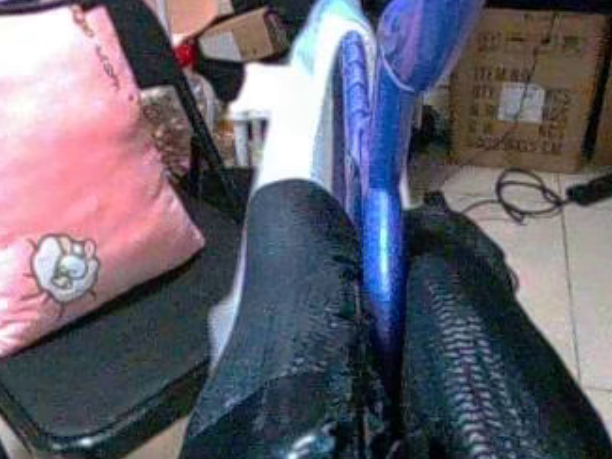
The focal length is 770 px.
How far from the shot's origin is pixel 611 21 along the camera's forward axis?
1.477 m

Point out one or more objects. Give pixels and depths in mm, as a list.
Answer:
- pink cushion [29, 187]: 829 mm

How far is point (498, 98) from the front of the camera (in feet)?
5.320

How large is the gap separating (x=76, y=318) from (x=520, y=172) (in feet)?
3.579

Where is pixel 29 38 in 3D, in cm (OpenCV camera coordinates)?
(-30.0, -20.7, 80.6)

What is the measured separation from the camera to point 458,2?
0.201 ft

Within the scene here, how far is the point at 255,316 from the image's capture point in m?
0.071

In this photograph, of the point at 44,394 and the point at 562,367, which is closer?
the point at 562,367

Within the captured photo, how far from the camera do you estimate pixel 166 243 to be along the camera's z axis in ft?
3.132

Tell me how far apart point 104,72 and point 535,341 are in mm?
854

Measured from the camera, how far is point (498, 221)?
152.9cm

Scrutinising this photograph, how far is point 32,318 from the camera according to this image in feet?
2.814

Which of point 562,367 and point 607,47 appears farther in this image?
point 607,47

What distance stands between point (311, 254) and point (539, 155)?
166.2cm

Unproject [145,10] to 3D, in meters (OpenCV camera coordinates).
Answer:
(-0.207, -0.283, 0.959)

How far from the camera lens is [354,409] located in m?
0.061

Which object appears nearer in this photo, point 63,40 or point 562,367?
point 562,367
